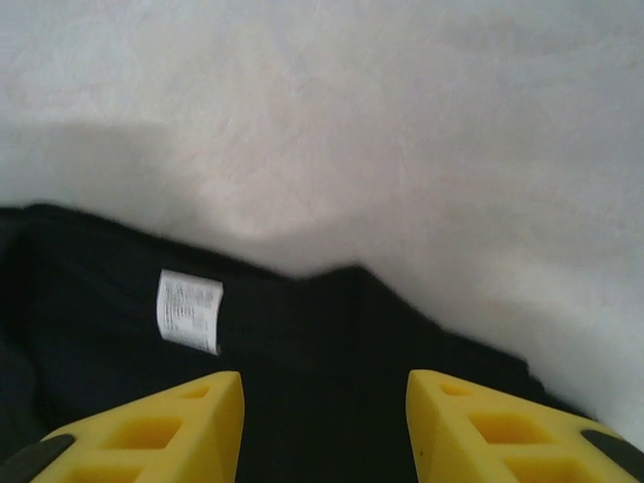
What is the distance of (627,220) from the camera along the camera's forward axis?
117 mm

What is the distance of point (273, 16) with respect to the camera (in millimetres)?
154

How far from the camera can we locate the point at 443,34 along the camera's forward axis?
13.3cm

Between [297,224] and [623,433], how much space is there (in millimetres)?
124

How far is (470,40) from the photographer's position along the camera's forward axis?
13.1cm

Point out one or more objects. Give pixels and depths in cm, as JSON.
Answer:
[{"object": "white label", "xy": [189, 311], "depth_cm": 15.8}]

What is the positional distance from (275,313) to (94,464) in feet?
0.31

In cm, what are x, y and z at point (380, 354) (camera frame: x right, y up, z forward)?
(2.3, -4.0, 14.0)

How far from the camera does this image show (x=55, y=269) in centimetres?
18.6

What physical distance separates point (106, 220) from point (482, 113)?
16.6cm

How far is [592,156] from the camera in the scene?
0.392ft

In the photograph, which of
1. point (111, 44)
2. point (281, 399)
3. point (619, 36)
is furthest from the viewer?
point (111, 44)

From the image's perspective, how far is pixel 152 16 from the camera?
174 millimetres

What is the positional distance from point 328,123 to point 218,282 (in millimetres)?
74

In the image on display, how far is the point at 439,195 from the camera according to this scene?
13.5 centimetres

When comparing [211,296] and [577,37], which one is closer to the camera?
[577,37]

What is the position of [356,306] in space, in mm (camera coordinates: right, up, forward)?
(14, -23, 144)

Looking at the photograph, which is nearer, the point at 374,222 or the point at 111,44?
the point at 374,222
